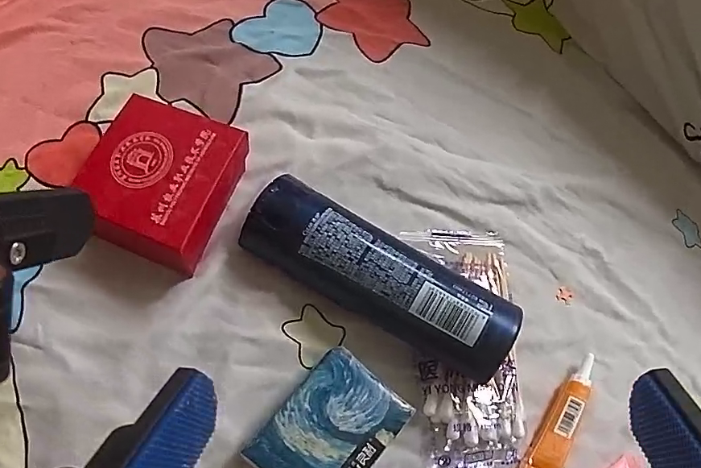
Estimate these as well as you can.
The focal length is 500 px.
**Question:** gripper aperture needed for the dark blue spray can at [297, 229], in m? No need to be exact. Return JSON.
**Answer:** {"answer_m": 0.04}

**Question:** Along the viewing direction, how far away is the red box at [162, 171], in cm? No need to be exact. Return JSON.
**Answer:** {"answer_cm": 20}

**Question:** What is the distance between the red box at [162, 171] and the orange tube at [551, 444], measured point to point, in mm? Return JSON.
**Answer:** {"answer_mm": 230}

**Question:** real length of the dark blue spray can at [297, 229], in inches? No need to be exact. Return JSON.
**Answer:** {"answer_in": 5}

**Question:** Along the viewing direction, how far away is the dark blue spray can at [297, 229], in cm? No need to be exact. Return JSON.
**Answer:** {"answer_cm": 22}

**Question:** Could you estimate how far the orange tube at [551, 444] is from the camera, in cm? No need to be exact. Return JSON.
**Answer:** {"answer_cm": 23}

